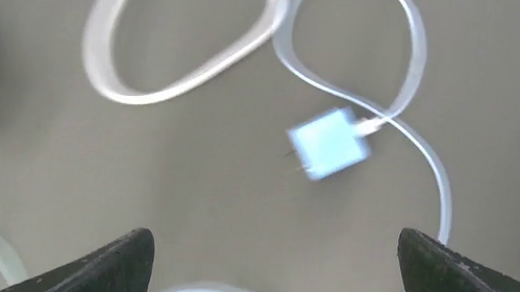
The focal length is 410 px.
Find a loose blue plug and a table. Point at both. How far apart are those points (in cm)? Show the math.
Loose blue plug: pixel (329, 147), depth ≈ 29.6 cm
Table: pixel (494, 55), depth ≈ 31.9 cm
Difference across the image ≈ 15.2 cm
Depth difference = 31.9 − 29.6 = 2.3 cm
Distance = √(difference across the image² + depth difference²) = √(15.2² + 2.3²) = 15.4 cm
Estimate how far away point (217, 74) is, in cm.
32.3
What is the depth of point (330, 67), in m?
0.322
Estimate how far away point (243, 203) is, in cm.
32.3
